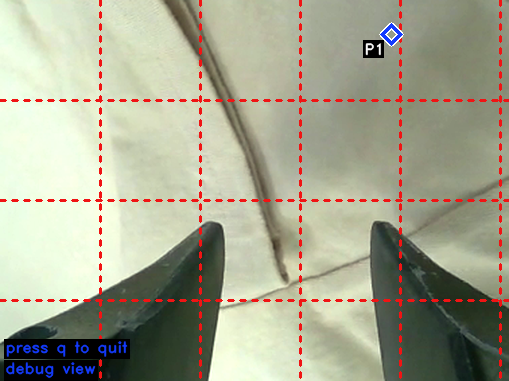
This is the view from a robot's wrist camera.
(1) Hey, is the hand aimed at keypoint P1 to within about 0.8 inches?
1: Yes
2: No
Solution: 2
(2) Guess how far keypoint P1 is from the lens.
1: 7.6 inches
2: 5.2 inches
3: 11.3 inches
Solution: 2
